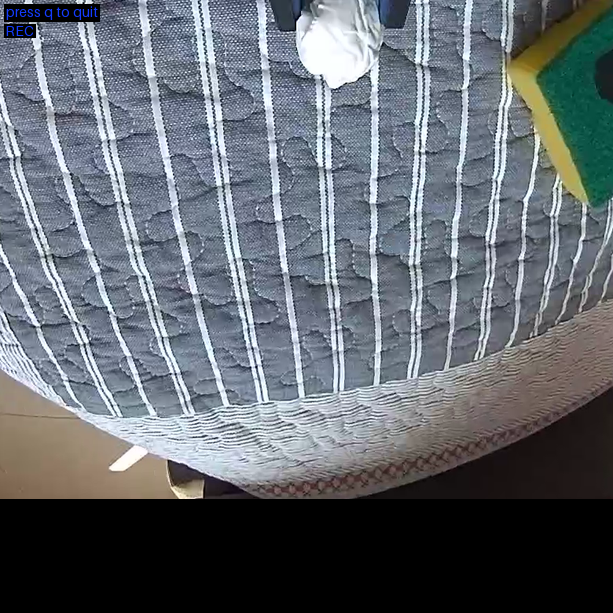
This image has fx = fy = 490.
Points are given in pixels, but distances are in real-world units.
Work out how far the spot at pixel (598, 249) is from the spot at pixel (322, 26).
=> 9.3 inches
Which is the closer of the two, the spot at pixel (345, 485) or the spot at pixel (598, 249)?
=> the spot at pixel (598, 249)
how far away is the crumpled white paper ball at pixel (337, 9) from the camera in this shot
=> 4.5 inches
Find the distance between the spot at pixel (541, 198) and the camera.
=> 9.3 inches
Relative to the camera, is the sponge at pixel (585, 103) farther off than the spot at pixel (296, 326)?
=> nope
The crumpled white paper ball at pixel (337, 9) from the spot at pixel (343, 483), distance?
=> 13.4 inches
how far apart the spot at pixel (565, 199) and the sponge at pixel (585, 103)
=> 3.1 inches
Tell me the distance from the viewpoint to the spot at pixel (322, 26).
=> 4.6 inches
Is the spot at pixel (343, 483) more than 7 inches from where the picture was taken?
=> yep
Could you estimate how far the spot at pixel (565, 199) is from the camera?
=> 9.5 inches
